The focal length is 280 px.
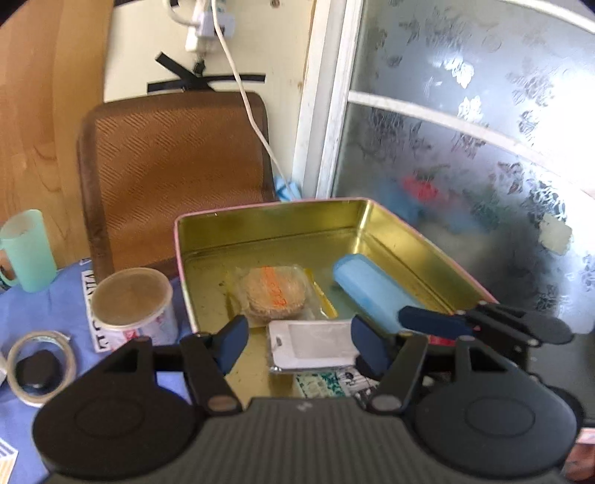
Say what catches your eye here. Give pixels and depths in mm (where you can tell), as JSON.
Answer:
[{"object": "capped white tub", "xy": [134, 305], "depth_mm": 209}, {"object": "light blue soft bar", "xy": [372, 290], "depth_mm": 307}, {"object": "tape roll", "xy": [41, 369]}, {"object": "frosted glass door", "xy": [483, 149]}, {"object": "mint green cup", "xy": [28, 257]}, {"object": "green patterned packet", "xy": [327, 384], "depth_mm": 211}]

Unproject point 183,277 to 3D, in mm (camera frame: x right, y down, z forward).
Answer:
(-106, 19, 227)

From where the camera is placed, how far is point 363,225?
457 millimetres

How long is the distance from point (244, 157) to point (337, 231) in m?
0.227

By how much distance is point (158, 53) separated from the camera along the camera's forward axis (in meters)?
0.311

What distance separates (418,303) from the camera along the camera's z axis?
300 millimetres

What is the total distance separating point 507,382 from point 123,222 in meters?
0.494

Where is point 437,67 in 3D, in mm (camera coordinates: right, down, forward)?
(230, -328, 358)

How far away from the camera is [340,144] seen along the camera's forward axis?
580 millimetres

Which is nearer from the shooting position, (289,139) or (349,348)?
(349,348)

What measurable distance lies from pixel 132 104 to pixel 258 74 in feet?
0.831

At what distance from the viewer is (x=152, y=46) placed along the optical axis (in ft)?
0.972

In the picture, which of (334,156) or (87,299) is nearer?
(87,299)

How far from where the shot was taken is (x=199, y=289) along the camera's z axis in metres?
0.306

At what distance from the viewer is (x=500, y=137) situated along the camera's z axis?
1.072 feet

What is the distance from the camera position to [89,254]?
0.356m

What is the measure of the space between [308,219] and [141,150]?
0.952ft

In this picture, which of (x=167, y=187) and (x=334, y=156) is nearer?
(x=167, y=187)
